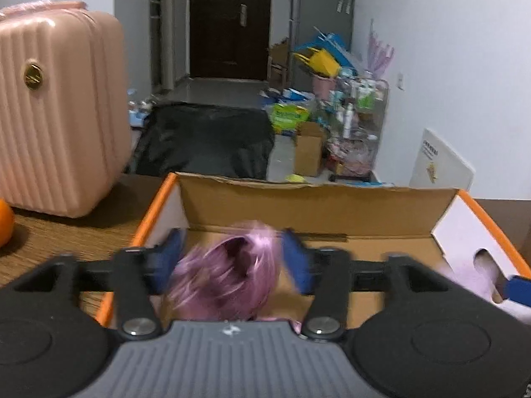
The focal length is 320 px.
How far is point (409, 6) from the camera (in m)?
1.345
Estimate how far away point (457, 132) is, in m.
0.963
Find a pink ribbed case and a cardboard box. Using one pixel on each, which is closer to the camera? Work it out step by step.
Pink ribbed case: pixel (25, 94), depth ≈ 26.2 cm
Cardboard box: pixel (309, 137), depth ≈ 193.8 cm
Depths: 26.2 < 193.8
Answer: pink ribbed case
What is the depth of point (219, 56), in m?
4.495
